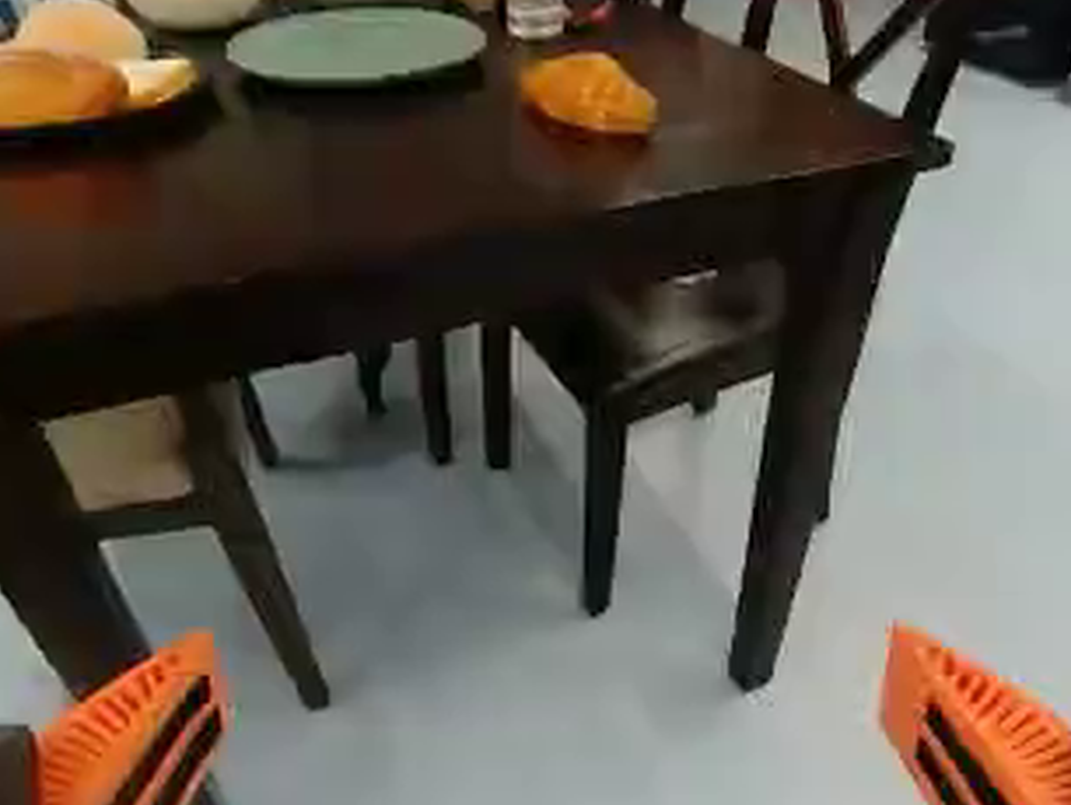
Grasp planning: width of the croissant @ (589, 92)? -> 71mm
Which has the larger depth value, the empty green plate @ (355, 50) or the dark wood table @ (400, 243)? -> The empty green plate
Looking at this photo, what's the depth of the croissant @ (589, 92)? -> 663mm
